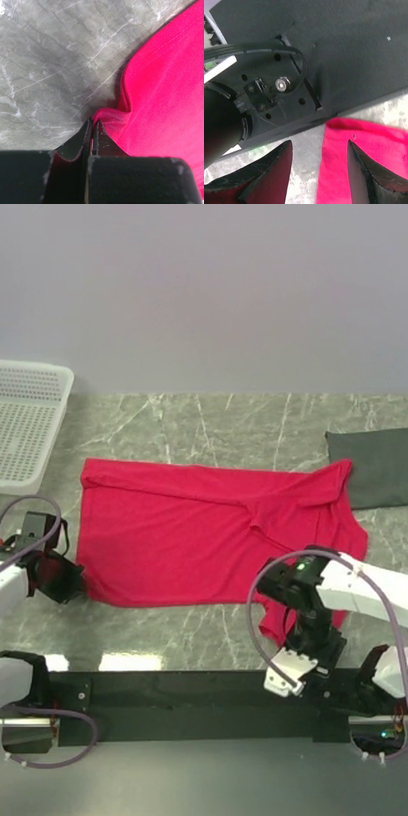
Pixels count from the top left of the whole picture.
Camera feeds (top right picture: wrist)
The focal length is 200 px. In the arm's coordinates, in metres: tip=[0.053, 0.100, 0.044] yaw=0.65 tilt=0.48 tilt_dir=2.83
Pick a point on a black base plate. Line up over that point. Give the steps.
Black base plate: at (372, 40)
Spot straight below the gripper: (330, 125)
Error right in the image ≈ 0.028 m
Error up in the image ≈ 0.070 m
Image right, in the arm's axes = (cos(yaw), sin(yaw)) = (cos(0.65), sin(0.65)) = (0.796, 0.605)
Image up, in the arm's axes = (-sin(yaw), cos(yaw)) = (-0.605, 0.796)
Move = error right · image right + error up · image up = 0.028 · (0.796, 0.605) + 0.070 · (-0.605, 0.796) = (-0.020, 0.073) m
Goal = tip + move = (0.053, 0.100) + (-0.020, 0.073) = (0.033, 0.173) m
Distance to move = √((-0.020)² + 0.073²) = 0.076 m
Lined up already (within 0.02 m)? 0.076 ≥ 0.02, so no
